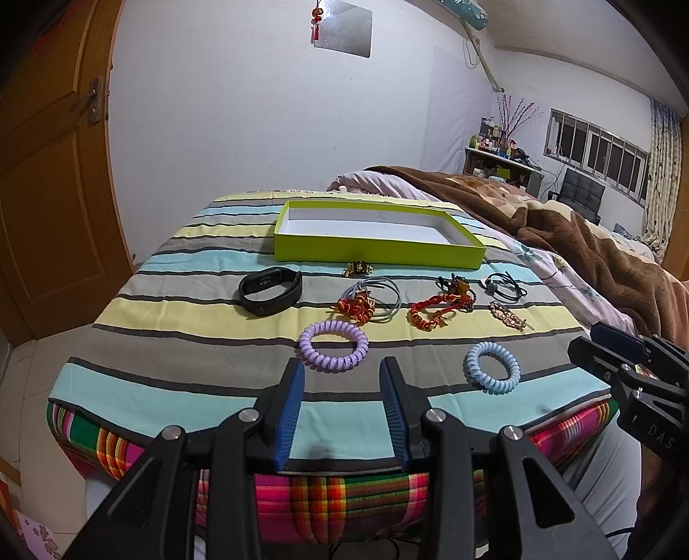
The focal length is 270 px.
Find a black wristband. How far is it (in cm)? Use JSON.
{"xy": [254, 282], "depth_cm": 25.6}
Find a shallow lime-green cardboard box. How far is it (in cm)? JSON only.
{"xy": [326, 244], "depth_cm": 29.9}
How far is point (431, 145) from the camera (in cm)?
180.7
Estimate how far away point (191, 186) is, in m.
1.105
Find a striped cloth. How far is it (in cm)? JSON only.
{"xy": [173, 350], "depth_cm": 18.3}
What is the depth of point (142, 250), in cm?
110.4
